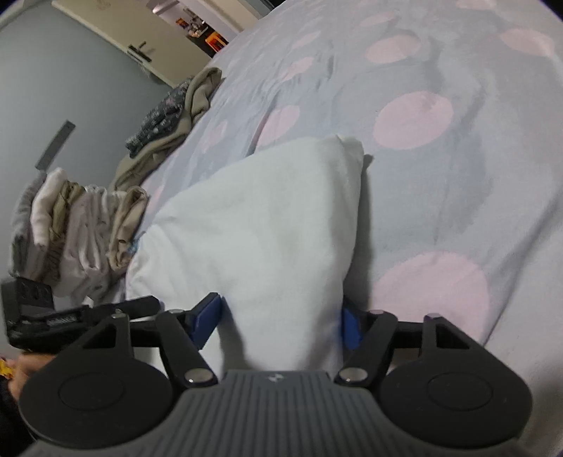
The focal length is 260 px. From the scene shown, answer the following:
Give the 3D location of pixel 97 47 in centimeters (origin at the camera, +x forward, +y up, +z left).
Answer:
(136.8, 157.2, 149.3)

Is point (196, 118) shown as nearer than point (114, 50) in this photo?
Yes

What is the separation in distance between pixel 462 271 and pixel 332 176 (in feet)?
0.308

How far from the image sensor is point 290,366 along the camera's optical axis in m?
0.114

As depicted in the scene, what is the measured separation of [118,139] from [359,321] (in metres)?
2.107

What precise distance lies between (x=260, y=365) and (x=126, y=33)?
2.589 m

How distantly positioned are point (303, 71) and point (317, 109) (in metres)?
0.136

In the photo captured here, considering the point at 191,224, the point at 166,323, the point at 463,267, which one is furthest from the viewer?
the point at 191,224

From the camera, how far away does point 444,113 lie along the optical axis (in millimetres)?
160

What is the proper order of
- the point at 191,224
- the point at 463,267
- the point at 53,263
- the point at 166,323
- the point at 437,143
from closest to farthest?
the point at 166,323 → the point at 463,267 → the point at 437,143 → the point at 191,224 → the point at 53,263

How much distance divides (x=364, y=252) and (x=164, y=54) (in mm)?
2554

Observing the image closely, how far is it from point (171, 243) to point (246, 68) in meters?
0.555

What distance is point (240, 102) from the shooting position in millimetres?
447

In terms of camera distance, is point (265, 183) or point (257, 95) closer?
point (265, 183)

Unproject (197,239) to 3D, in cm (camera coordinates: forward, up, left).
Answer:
(20.5, -0.2, 6.3)

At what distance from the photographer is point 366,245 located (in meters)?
0.164

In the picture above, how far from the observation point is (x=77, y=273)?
40.5 cm

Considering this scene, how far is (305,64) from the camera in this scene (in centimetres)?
36.0

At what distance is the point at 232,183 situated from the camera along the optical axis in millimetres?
192

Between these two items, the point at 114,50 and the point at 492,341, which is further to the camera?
the point at 114,50

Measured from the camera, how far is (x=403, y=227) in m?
0.152

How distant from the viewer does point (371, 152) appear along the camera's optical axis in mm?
194

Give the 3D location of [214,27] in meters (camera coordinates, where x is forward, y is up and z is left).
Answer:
(2.732, 2.886, 0.860)
